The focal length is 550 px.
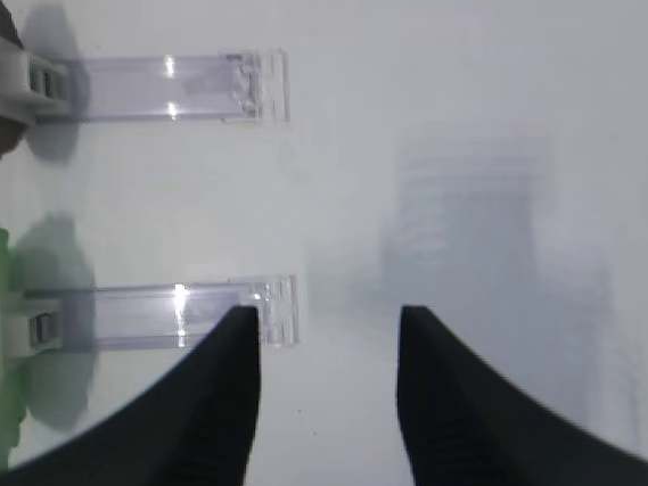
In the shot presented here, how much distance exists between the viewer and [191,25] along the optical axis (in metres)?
0.310

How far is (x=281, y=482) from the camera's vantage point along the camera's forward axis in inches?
12.61

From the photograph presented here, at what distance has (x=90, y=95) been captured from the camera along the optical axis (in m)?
0.311

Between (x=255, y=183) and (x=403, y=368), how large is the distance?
21.5 cm

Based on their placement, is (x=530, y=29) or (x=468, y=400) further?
(x=530, y=29)

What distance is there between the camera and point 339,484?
0.320 metres

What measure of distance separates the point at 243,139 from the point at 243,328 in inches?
8.78

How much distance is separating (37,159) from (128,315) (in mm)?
101

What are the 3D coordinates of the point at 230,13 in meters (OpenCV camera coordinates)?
(-0.052, -0.129, 0.310)

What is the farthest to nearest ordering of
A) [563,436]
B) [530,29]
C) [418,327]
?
[530,29]
[418,327]
[563,436]

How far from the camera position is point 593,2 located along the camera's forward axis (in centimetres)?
30.9

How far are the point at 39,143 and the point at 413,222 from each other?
21.4 cm

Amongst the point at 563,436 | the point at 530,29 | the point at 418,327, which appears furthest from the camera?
the point at 530,29

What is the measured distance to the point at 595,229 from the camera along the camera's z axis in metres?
0.314

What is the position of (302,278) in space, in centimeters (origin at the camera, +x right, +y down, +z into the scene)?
(-1.2, 2.0, 31.5)

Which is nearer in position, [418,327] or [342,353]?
[418,327]

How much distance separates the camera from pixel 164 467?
0.063 meters

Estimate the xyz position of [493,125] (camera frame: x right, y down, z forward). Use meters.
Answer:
(0.096, -0.066, 0.312)

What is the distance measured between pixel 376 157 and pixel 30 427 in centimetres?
24.7

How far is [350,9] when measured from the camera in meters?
0.310

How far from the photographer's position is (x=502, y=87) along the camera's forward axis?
12.24 inches

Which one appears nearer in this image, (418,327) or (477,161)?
(418,327)

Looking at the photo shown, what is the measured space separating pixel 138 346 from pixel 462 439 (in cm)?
27.5
